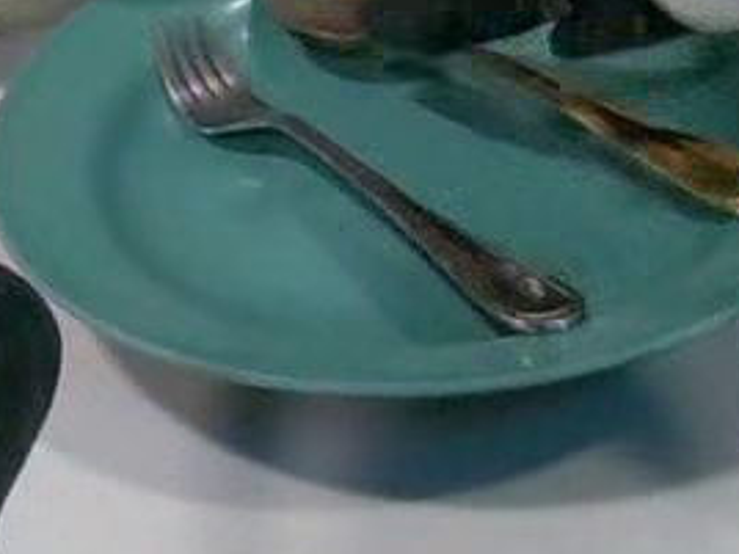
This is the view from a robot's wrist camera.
What's the depth of the point at (332,23) in this frame? Answer in a sentence. I'd say 33.7 cm.
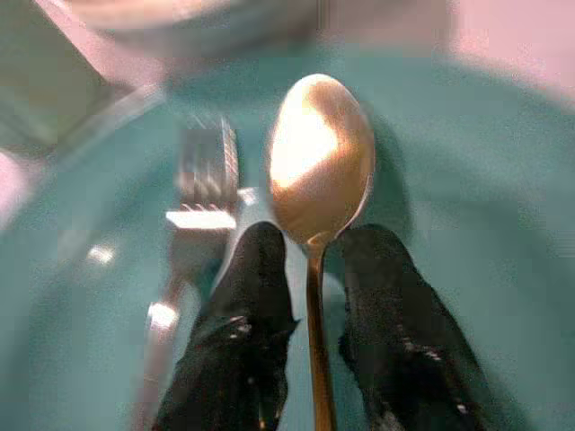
What's the depth of the point at (122,141) in this frame? Answer in a sentence. I'd say 13.9 cm.
